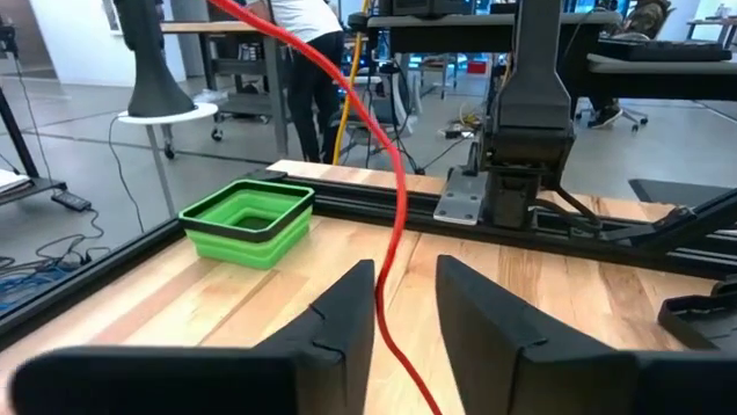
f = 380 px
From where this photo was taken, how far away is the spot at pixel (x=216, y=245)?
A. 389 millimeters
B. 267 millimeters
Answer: A.
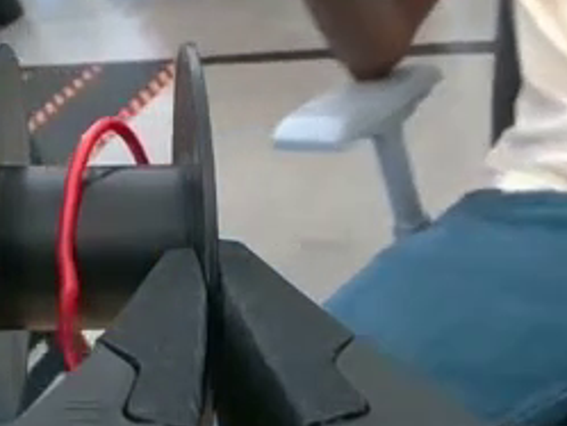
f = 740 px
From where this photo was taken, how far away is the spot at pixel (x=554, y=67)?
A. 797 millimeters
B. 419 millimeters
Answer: A.
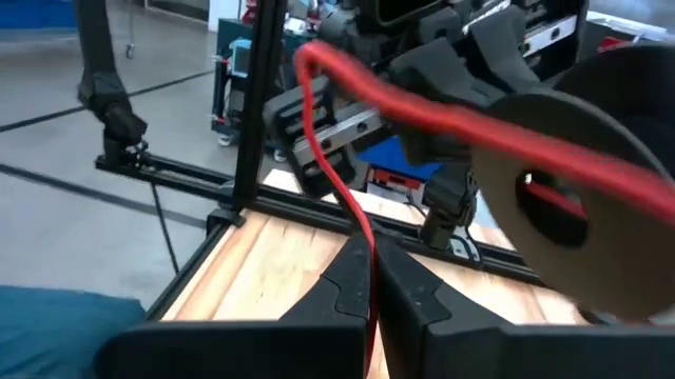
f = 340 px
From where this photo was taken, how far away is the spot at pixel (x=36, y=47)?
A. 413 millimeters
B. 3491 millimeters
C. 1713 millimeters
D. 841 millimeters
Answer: B.
